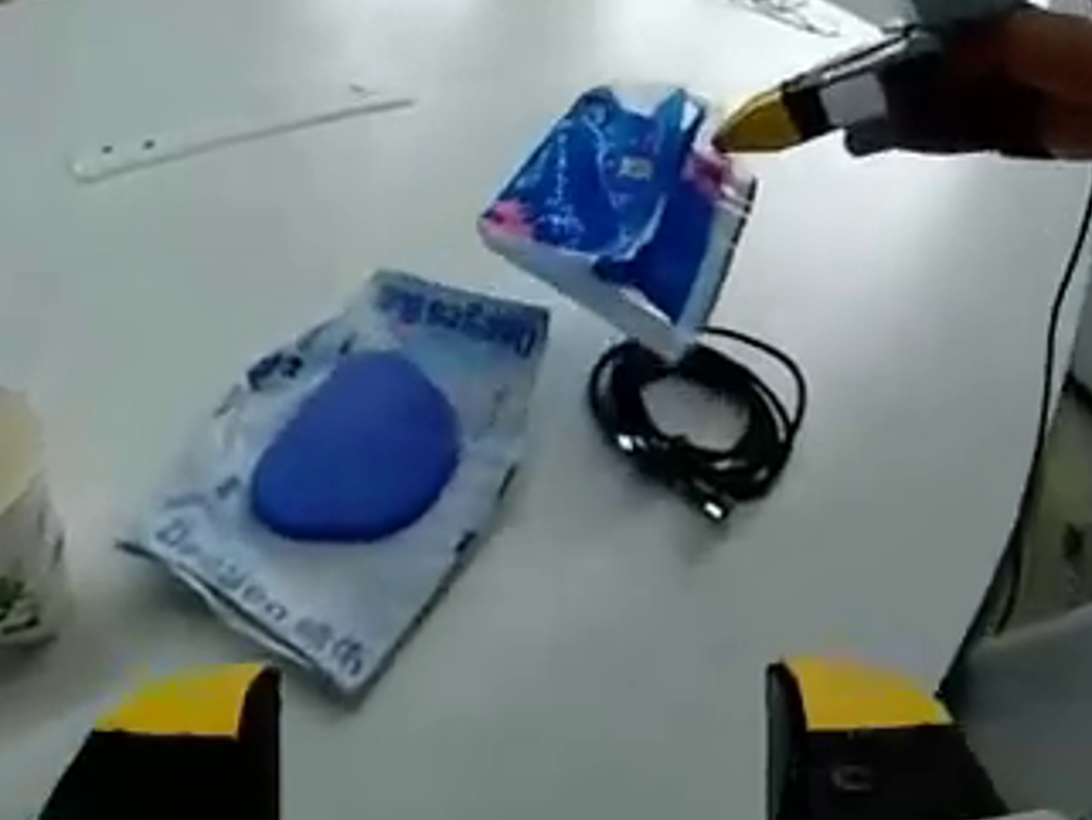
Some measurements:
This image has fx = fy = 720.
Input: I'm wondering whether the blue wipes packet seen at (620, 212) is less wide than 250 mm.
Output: Yep.
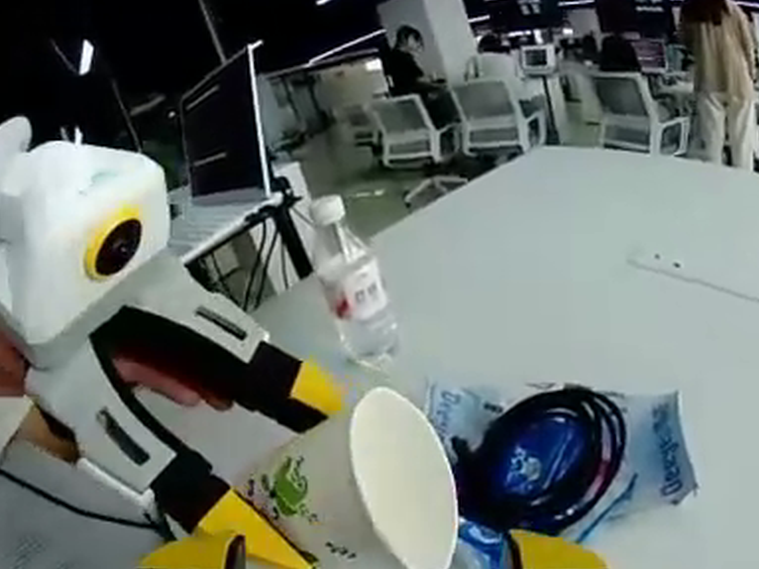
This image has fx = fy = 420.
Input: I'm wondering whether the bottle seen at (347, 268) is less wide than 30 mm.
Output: Nope.
